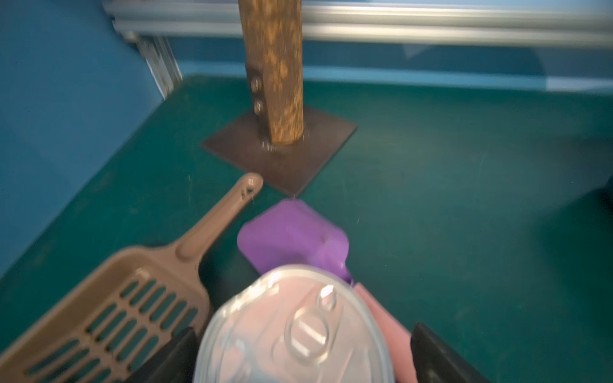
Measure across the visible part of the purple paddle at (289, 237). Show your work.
Physical size ≈ 8.9 cm
Opposite edges: (238, 232), (349, 244)
Apparent size = √((349 - 238)² + (244 - 232)²) = 112 px
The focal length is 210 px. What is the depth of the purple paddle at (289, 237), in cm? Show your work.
Depth = focal length · physical size / apparent size = 210 · 8.9 / 112 = 16.7 cm
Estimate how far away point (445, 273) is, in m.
0.165
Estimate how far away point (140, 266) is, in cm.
15.6
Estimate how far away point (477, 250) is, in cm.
17.6
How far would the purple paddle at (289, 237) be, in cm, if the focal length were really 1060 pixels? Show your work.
Depth = focal length · physical size / apparent size = 1060 · 8.9 / 112 = 84.2 cm
